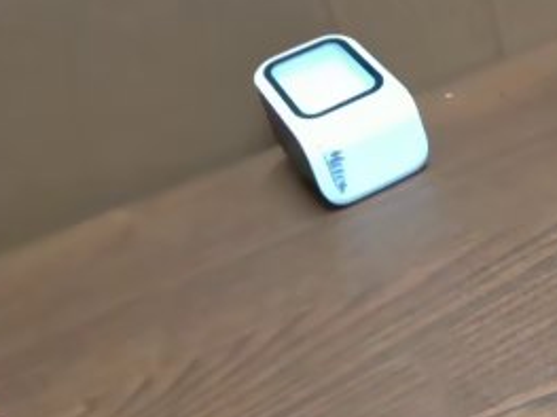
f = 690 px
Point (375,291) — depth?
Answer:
40.3 cm
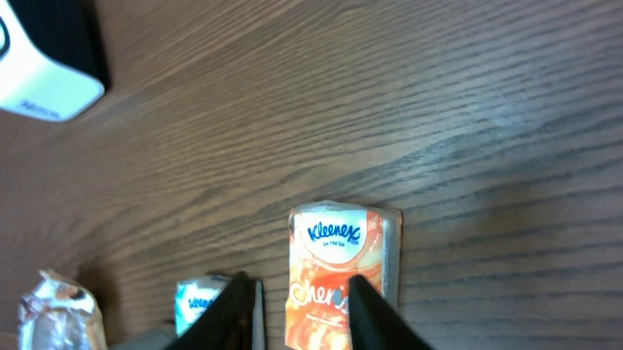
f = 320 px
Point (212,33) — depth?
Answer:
22.0 cm
